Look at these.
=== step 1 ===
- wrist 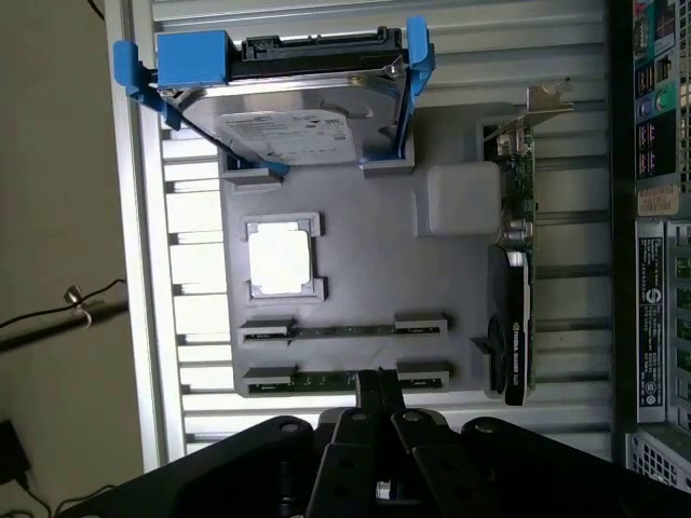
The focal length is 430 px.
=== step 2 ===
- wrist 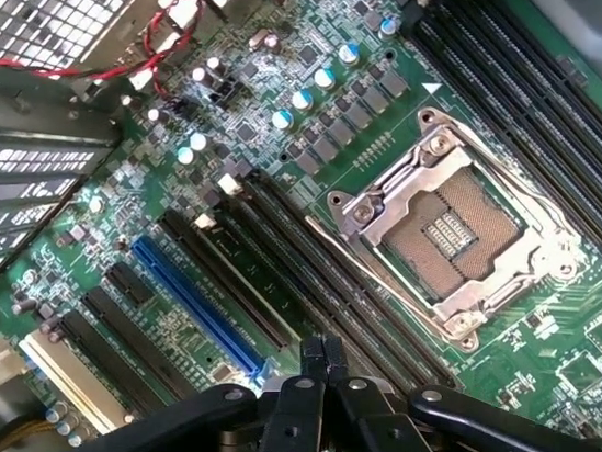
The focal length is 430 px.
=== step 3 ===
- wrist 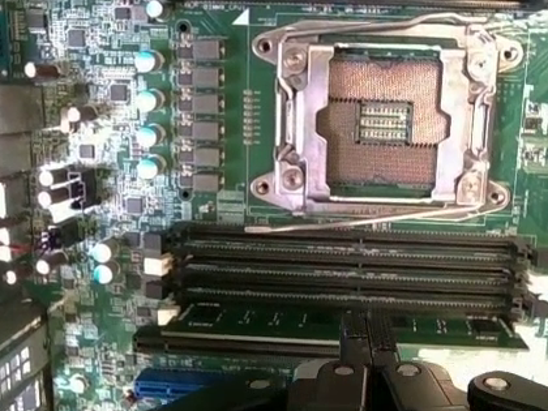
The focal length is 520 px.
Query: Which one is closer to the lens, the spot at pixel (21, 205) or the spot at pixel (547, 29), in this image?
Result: spot at pixel (547, 29)
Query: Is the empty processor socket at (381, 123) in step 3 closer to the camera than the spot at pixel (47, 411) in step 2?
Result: Yes
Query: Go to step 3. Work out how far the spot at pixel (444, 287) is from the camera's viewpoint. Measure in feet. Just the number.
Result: 0.7
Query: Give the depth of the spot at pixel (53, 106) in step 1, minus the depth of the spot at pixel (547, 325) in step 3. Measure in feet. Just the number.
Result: 3.3
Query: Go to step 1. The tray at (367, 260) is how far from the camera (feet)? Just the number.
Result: 1.0
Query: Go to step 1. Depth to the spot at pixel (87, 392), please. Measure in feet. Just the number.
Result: 4.0
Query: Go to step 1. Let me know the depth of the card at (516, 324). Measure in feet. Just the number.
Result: 0.8
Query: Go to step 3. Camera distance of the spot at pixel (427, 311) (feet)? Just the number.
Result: 0.7
